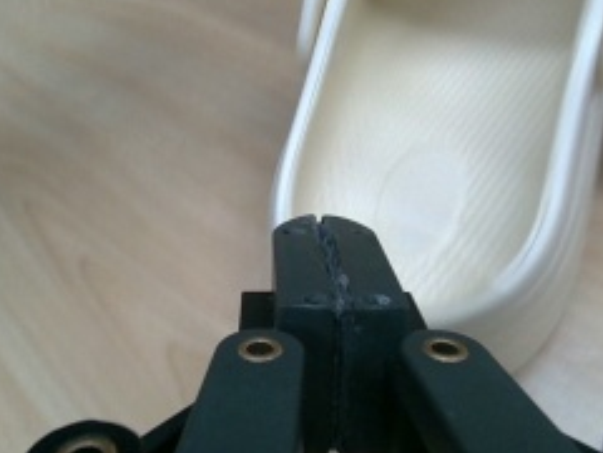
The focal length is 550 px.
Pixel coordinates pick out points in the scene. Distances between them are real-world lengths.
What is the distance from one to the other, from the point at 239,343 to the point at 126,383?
127 millimetres

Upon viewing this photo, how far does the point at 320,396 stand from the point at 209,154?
16.9cm

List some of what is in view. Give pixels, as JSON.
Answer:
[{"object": "clog", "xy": [461, 147]}]

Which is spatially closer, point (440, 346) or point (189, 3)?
point (440, 346)

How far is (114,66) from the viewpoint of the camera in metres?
0.283

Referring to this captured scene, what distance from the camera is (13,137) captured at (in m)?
0.268

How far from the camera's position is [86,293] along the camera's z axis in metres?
0.207

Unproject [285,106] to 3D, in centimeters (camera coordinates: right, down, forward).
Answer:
(-0.7, -5.2, 24.1)

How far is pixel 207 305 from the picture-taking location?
19.4 centimetres

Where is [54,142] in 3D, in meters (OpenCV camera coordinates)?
(-0.120, -0.041, 0.259)

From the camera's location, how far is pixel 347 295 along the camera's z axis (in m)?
0.082

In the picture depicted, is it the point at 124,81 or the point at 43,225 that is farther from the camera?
the point at 124,81

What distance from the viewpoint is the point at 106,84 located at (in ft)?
0.908

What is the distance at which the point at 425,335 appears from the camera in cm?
7.8

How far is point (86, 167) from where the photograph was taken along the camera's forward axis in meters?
0.245

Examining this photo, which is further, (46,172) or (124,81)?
(124,81)

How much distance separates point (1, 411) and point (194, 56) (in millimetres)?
182

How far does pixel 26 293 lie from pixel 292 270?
165 millimetres
